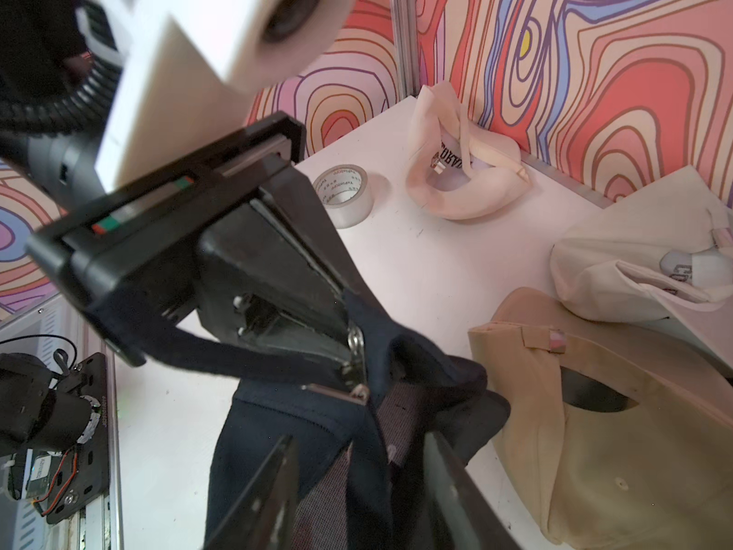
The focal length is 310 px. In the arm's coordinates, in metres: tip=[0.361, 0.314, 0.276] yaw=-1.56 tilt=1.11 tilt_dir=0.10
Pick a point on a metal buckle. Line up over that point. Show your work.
Metal buckle: pixel (356, 349)
Where the gripper would land: (411, 497)
Offset right in the image ~ 0.000 m
Offset up in the image ~ 0.024 m
Image right, in the arm's axes = (cos(yaw), sin(yaw)) = (cos(-1.56), sin(-1.56)) = (0.011, -1.000)
Image up, in the arm's axes = (-sin(yaw), cos(yaw)) = (1.000, 0.011)
Move = offset right * image right + offset up * image up = 0.000 * (0.011, -1.000) + 0.024 * (1.000, 0.011) = (0.024, 0.000) m
New position = tip + move = (0.361, 0.314) + (0.024, 0.000) = (0.385, 0.314) m
Length of the move = sqrt(0.024**2 + 0.000**2) = 0.024 m
Lined up before moving (within 0.02 m)? 0.024 >= 0.02, so no
